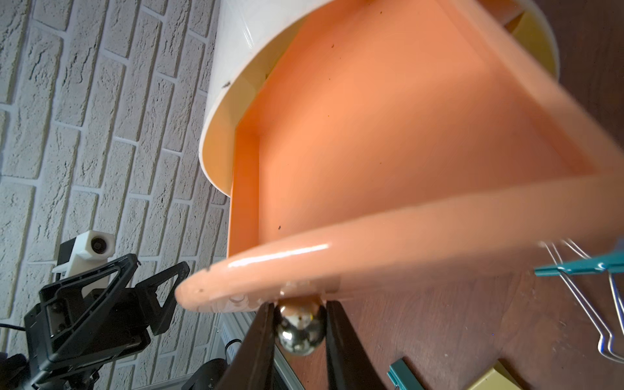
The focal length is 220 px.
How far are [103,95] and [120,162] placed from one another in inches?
5.06

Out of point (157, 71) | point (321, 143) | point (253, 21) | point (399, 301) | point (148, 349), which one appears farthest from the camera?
point (148, 349)

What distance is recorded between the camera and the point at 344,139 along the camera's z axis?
11.0cm

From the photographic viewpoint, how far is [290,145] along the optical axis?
0.490 ft

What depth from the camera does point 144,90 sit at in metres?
0.49

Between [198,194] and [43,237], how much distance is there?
11.37 inches

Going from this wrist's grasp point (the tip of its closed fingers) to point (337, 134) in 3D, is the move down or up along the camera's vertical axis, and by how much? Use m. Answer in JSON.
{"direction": "up", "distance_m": 0.079}

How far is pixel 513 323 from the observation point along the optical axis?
18.9cm

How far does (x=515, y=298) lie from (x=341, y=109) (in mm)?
222

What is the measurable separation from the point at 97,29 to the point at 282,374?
70.9 centimetres

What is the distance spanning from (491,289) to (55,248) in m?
0.71

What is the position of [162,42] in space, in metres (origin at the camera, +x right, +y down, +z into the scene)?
(-0.316, -0.313, 0.491)

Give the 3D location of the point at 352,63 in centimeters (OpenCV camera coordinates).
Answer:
(2.6, -6.2, 11.4)

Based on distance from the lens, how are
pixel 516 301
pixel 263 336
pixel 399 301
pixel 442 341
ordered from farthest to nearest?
pixel 399 301 → pixel 442 341 → pixel 516 301 → pixel 263 336

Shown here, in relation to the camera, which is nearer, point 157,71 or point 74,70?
point 74,70

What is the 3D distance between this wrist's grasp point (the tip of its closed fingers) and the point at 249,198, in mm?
97

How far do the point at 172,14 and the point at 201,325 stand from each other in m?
0.76

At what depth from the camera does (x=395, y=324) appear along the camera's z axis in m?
0.27

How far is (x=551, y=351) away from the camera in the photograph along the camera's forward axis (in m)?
0.17

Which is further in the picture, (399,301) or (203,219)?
(203,219)

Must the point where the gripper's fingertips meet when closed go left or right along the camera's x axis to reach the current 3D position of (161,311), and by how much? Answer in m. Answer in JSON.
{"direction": "left", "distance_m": 0.179}

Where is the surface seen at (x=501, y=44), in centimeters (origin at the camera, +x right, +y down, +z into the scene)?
(5.7, -3.9, 6.2)

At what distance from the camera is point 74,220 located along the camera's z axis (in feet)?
1.48

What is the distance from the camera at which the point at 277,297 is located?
83 mm

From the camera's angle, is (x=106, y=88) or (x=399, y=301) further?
(x=106, y=88)

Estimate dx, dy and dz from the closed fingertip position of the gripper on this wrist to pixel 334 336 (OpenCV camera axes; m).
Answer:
(0.010, -0.006, -0.023)

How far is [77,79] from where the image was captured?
0.42 meters
